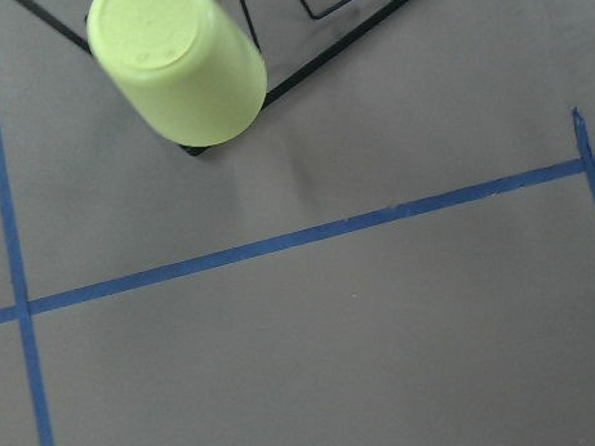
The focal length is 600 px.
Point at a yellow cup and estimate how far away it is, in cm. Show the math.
Location: (190, 71)
Edges: (127, 98), (224, 13)
Span in pixels = sqrt((224 - 127)^2 + (98 - 13)^2) = 129 px
True span: about 6.1 cm
Distance from the camera = focal length * true span / span in pixels = 600 * 6.1 / 129 = 28.4 cm
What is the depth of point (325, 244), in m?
0.409
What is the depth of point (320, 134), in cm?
41.9
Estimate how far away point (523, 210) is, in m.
0.400
